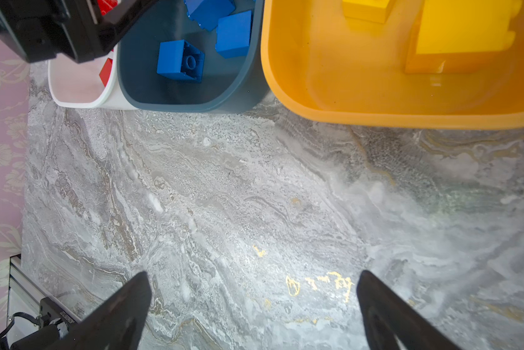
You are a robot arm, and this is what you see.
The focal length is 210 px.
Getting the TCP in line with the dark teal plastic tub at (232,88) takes 1.2cm to the left and 6.4cm up.
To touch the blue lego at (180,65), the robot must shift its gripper 7.2cm to the left, 7.4cm up and 17.9cm forward.
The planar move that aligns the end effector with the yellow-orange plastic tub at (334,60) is 7.2cm to the right and 8.0cm up.
